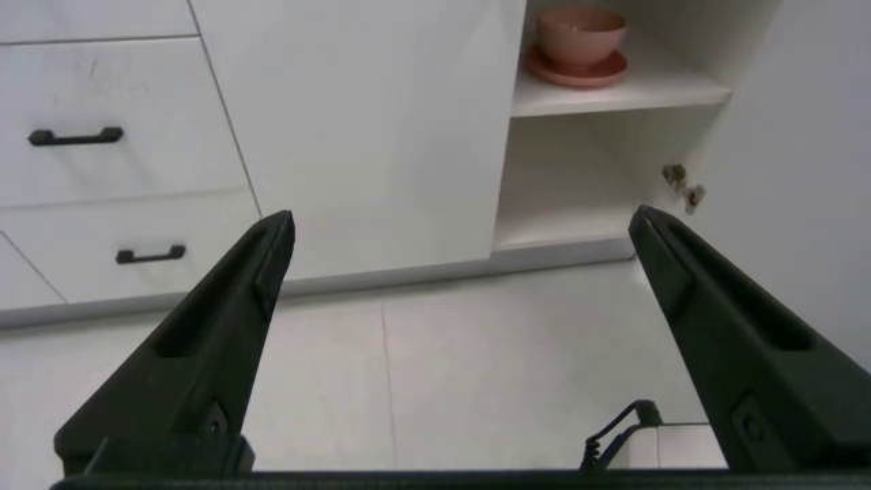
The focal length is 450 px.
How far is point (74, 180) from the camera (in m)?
0.622
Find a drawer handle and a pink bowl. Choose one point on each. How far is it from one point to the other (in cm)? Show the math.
Drawer handle: at (41, 138), depth ≈ 56.0 cm
Pink bowl: at (579, 40), depth ≈ 69.7 cm
Gap across the image ≈ 74.0 cm
Depth gap = 69.7 - 56.0 = 13.7 cm
Total distance = √(gap across the image² + depth gap²) = √(74.0² + 13.7²) = 75.3 cm
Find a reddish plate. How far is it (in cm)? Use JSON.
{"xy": [606, 72], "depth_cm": 72.7}
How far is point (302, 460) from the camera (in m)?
0.703
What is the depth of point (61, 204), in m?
0.645
